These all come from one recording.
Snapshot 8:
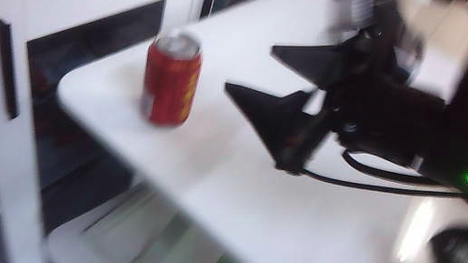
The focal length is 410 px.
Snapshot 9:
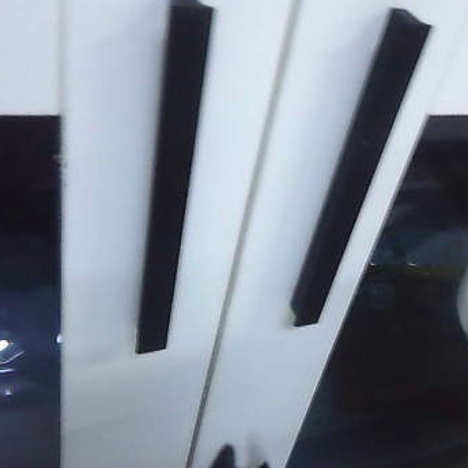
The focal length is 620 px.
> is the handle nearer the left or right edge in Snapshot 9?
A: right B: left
A: right
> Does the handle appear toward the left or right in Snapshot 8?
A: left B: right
A: left
